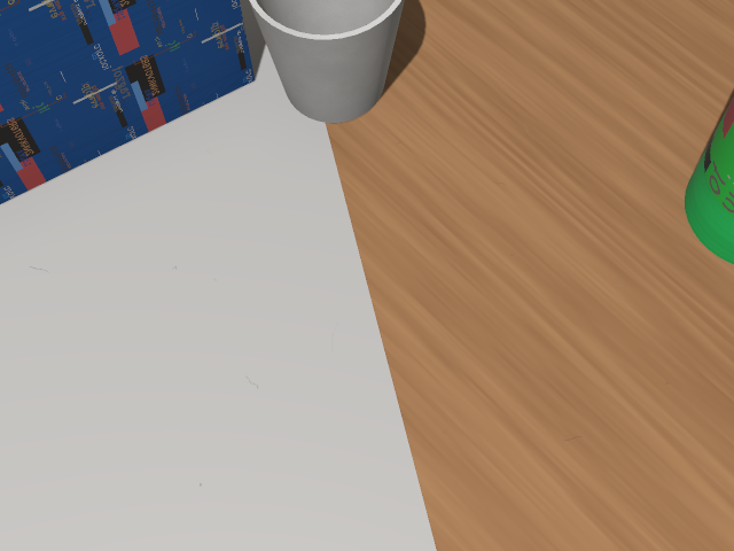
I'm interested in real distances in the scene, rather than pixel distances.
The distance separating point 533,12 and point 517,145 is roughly 97 millimeters.
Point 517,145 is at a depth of 604 millimeters.
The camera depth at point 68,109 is 556 millimeters.
